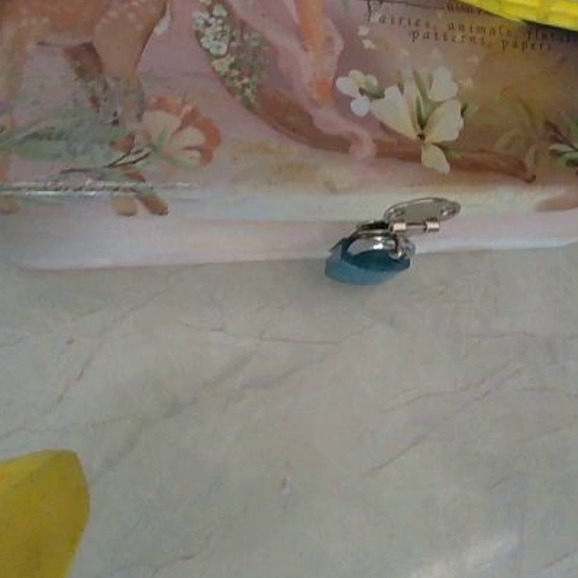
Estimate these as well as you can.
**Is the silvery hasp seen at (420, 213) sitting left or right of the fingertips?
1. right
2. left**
1. right

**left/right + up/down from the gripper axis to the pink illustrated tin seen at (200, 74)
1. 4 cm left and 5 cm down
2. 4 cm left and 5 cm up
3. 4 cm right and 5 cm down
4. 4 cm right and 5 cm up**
2. 4 cm left and 5 cm up

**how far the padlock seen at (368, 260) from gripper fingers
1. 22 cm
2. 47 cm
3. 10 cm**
3. 10 cm

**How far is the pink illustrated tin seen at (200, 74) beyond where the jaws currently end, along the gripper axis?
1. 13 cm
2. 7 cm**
2. 7 cm

